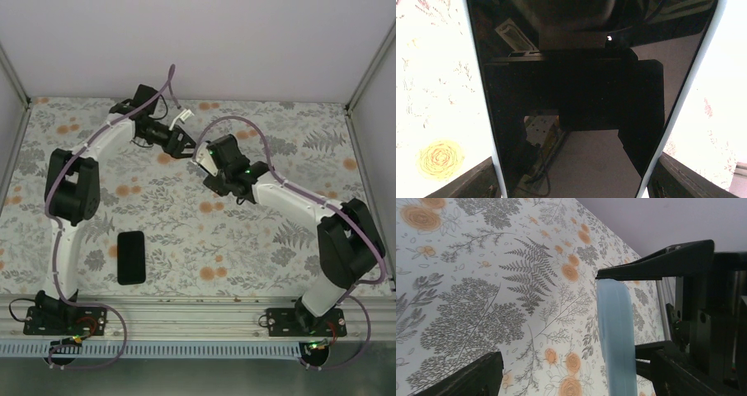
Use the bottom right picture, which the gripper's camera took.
State the lateral offset of the phone case at (615, 334) with respect to the gripper tips. [inches]
=> right 0.7 in
Which one, up or down in the camera frame, makes the tool point straight at the phone case at (615, 334)?
=> up
